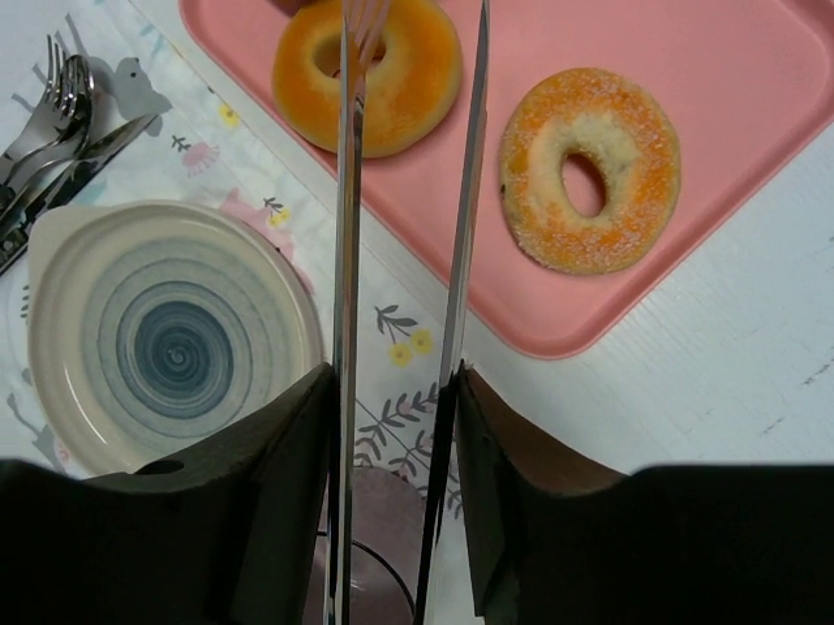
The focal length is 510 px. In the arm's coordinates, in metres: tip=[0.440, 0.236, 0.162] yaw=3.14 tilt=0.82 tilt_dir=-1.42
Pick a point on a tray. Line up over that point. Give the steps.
Tray: pixel (736, 70)
Where the gripper would land: (447, 330)
Error right in the picture ~ 0.143 m
Error up in the picture ~ 0.132 m
Picture right, in the arm's axes = (cos(yaw), sin(yaw)) = (cos(3.14), sin(3.14)) = (-1.000, 0.002)
Picture up, in the arm's axes = (-sin(yaw), cos(yaw)) = (-0.002, -1.000)
Move = error right * picture right + error up * picture up = 0.143 * (-1.000, 0.002) + 0.132 * (-0.002, -1.000) = (-0.143, -0.132) m
New position = tip + move = (0.440, 0.236) + (-0.143, -0.132) = (0.297, 0.104) m
Length of the move = sqrt((-0.143)**2 + (-0.132)**2) = 0.195 m
Lined up before the move (within 0.02 m)? 0.195 >= 0.02, so no
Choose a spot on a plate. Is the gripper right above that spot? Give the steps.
Plate: pixel (172, 324)
Where the gripper would land: (447, 330)
Error right in the picture ~ -0.168 m
Error up in the picture ~ 0.000 m
Picture right, in the arm's axes = (cos(yaw), sin(yaw)) = (cos(3.14), sin(3.14)) = (-1.000, 0.002)
Picture up, in the arm's axes = (-sin(yaw), cos(yaw)) = (-0.002, -1.000)
Move = error right * picture right + error up * picture up = -0.168 * (-1.000, 0.002) + 0.000 * (-0.002, -1.000) = (0.168, 0.000) m
New position = tip + move = (0.440, 0.236) + (0.168, 0.000) = (0.608, 0.236) m
Length of the move = sqrt(0.168**2 + 0.000**2) = 0.168 m
Lined up (within 0.02 m)? 0.168 >= 0.02, so no
